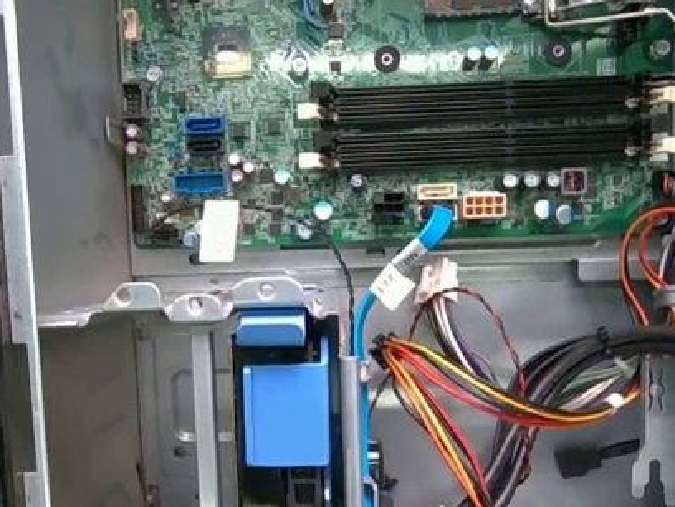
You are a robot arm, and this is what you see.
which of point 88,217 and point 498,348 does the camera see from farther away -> Point 498,348.
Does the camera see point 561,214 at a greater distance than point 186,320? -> Yes.
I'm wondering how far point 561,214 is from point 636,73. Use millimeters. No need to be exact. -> 66 millimeters.
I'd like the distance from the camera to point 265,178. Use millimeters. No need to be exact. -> 302 millimeters.
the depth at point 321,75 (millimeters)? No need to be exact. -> 305 millimeters.
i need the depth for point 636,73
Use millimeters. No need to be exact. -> 295 millimeters.
